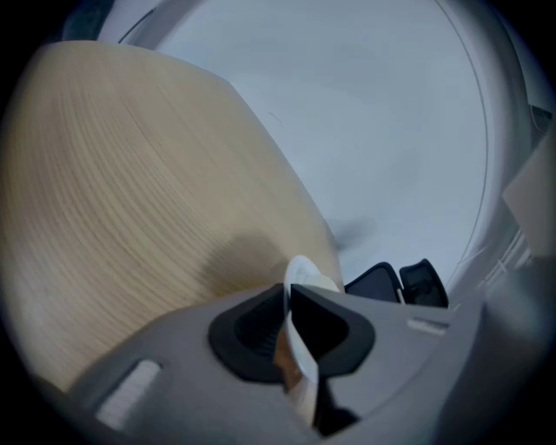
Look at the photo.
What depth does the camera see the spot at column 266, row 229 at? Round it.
22 cm

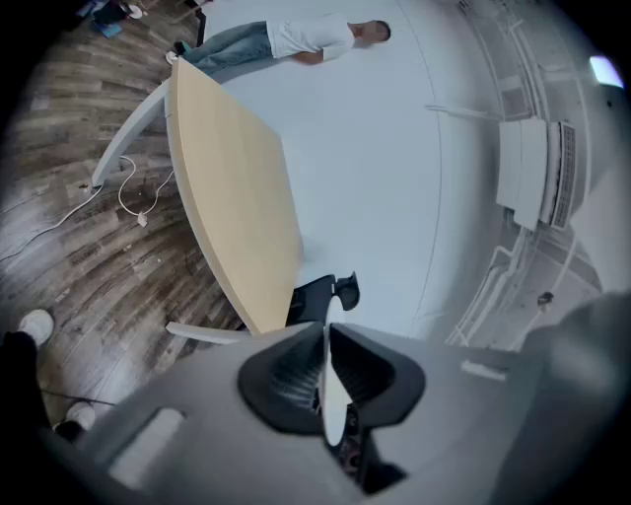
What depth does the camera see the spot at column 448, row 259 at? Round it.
154 cm

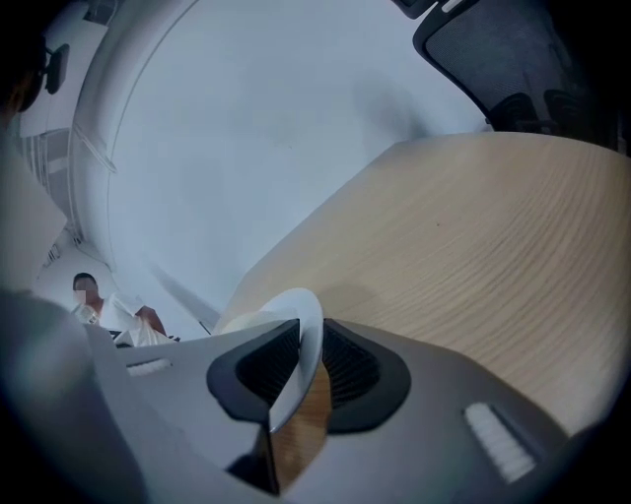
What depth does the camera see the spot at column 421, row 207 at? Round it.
17 cm

